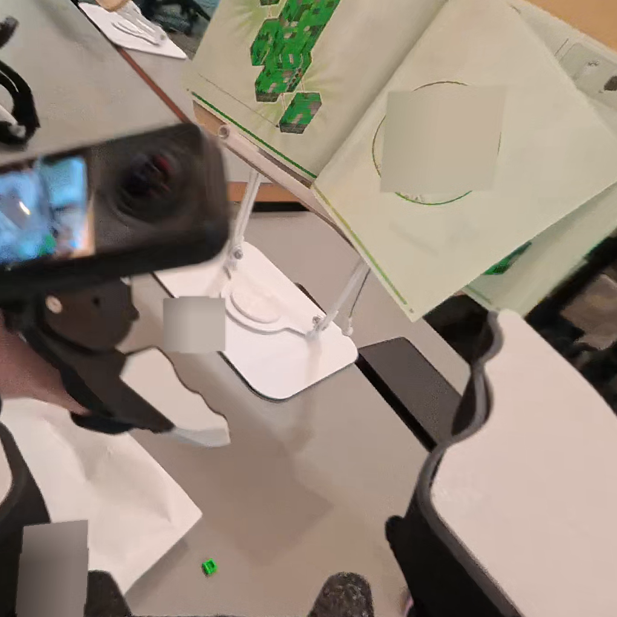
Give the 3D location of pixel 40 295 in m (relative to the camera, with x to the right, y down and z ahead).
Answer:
(-0.095, -0.005, 0.158)

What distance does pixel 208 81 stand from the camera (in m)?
0.472

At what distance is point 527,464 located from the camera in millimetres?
82

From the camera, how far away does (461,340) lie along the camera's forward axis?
2.165 metres

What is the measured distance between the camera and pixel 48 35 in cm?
77.5

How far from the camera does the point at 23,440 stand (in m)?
0.304

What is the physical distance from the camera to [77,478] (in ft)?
1.004

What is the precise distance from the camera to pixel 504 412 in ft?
0.301

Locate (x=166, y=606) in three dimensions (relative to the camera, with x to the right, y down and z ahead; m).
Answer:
(-0.092, 0.190, 0.293)

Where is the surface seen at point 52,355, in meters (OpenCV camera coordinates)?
(-0.103, 0.019, 0.178)

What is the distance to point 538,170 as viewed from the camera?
14.64 inches

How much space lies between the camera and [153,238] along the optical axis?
0.140m
